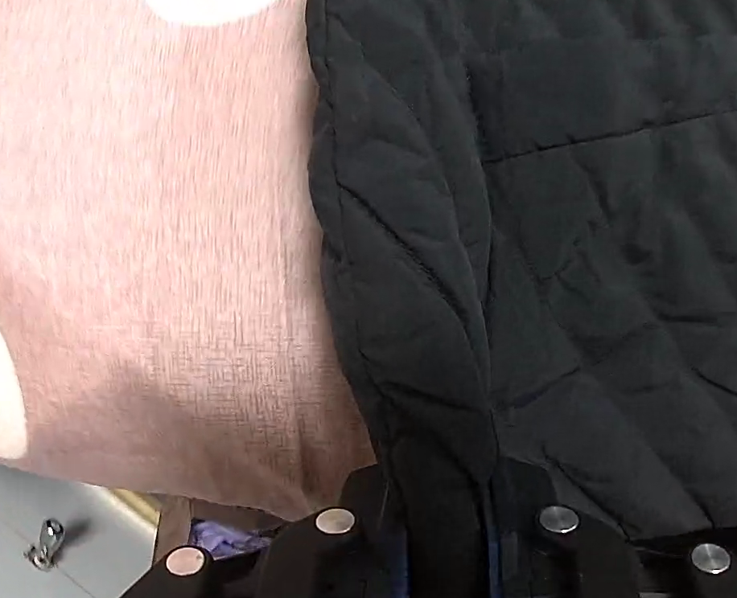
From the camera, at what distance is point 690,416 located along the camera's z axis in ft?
0.398

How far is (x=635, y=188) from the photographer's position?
12.5 cm

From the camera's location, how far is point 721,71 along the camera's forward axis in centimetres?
12.4

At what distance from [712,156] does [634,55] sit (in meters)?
0.041

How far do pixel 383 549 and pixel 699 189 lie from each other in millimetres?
132

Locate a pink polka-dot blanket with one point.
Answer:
(72, 208)

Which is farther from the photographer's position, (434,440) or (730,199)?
(730,199)

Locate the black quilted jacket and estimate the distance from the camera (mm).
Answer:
(652, 119), 124 mm

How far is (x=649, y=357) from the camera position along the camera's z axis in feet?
0.409

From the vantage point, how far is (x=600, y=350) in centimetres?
12.6

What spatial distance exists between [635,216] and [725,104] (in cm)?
5.9

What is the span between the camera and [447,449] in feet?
0.274

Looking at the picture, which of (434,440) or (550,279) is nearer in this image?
(434,440)

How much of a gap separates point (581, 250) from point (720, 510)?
97mm

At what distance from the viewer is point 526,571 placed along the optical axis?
0.063 metres

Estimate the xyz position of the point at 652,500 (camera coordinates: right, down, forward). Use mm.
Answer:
(79, 59, 117)

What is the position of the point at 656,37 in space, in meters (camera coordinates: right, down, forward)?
(0.091, -0.088, 0.126)

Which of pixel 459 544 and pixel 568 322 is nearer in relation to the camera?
pixel 459 544

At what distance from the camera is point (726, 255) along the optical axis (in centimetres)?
12.2
